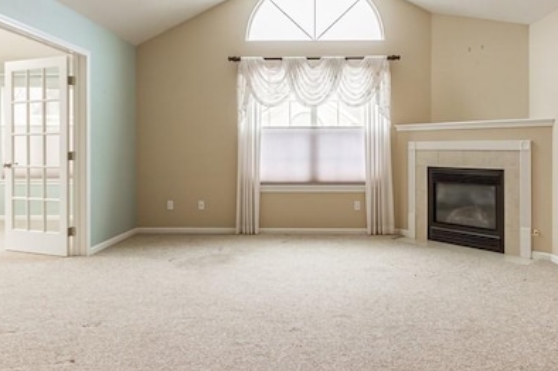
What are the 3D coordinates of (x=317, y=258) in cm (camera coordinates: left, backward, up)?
(-40, -471, -73)

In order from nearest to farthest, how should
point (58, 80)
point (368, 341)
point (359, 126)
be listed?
1. point (368, 341)
2. point (58, 80)
3. point (359, 126)

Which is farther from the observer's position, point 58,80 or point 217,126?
point 217,126

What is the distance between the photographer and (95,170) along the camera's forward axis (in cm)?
508

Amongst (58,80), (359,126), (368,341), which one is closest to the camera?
(368,341)

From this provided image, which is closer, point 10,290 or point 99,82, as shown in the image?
point 10,290

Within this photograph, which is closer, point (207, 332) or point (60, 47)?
point (207, 332)

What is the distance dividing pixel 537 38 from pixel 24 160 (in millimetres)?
5710

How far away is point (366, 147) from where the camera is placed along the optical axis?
18.8 feet

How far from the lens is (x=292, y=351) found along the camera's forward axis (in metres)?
2.59

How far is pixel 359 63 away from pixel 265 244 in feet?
8.24

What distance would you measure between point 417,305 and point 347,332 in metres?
0.73

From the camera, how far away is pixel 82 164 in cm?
488

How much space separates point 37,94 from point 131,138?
47.5 inches

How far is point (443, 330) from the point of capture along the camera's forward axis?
9.29 ft

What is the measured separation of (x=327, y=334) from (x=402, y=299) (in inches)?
34.3

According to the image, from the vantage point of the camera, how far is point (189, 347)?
268 centimetres

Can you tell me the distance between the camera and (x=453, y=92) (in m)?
5.54

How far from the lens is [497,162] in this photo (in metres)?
4.76

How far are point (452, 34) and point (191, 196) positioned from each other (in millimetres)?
3905

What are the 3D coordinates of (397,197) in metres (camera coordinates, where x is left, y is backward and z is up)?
(-1.52, -5.79, -0.15)

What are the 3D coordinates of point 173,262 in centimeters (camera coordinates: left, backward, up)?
(102, -460, -74)

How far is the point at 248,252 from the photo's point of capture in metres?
4.98
